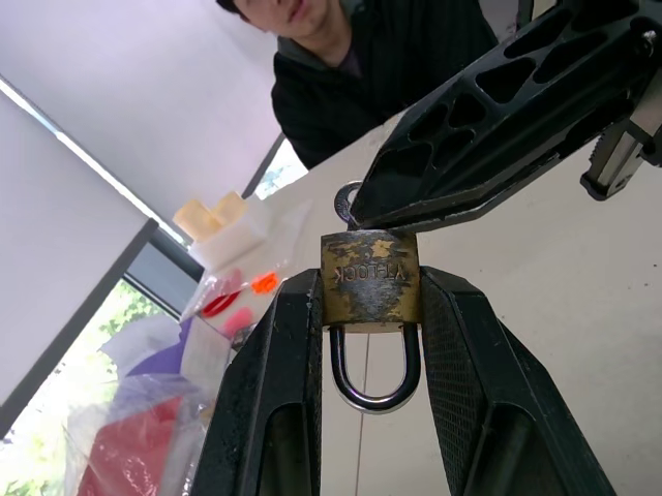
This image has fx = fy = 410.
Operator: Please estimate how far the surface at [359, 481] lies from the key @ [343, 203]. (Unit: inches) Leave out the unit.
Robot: 8
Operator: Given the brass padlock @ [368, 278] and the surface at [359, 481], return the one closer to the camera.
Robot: brass padlock @ [368, 278]
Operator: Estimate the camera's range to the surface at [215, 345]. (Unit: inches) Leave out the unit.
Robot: 17
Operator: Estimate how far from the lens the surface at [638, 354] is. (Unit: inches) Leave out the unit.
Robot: 8
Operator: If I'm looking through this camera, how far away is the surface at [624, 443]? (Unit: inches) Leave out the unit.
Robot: 7
